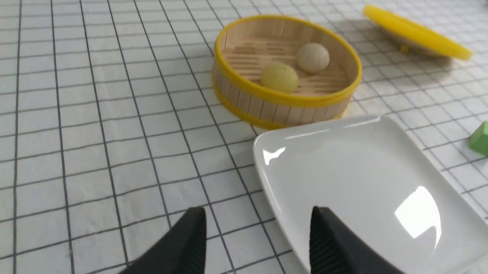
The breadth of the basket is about 22 cm.
